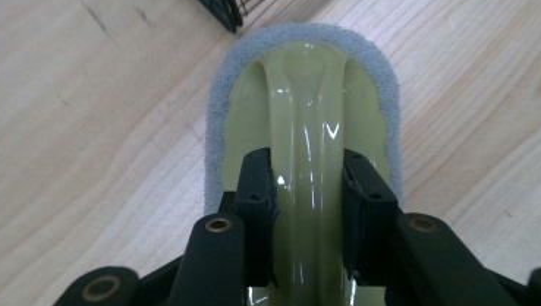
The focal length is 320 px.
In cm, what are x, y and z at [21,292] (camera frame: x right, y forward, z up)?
(-13.2, 16.6, -7.4)

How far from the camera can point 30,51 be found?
0.580 ft

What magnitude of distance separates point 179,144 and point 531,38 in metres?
0.183

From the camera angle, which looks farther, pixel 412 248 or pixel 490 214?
pixel 490 214

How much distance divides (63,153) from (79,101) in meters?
0.029

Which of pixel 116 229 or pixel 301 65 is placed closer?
pixel 301 65

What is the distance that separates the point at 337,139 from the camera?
0.296 feet

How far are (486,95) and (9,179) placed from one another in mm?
252

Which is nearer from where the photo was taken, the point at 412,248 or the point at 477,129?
the point at 412,248

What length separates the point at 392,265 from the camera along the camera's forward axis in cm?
7.5

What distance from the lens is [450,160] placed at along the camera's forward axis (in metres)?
0.153

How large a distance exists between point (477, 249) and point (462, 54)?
9.5cm

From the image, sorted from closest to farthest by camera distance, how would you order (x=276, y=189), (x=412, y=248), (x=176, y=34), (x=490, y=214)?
(x=412, y=248)
(x=276, y=189)
(x=490, y=214)
(x=176, y=34)

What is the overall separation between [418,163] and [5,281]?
223mm

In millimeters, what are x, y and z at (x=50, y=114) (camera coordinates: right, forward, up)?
(-120, 173, 21)

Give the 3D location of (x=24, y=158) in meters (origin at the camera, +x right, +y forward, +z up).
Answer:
(-0.135, 0.172, -0.003)

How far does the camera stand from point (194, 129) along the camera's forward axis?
0.543 feet

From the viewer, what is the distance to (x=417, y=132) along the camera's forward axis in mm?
156

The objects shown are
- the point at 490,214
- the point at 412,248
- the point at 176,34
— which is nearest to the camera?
the point at 412,248

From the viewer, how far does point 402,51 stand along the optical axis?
16.0cm

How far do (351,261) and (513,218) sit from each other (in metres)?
0.114

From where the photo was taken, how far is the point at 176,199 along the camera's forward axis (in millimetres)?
163

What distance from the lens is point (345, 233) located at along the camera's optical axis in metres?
0.086
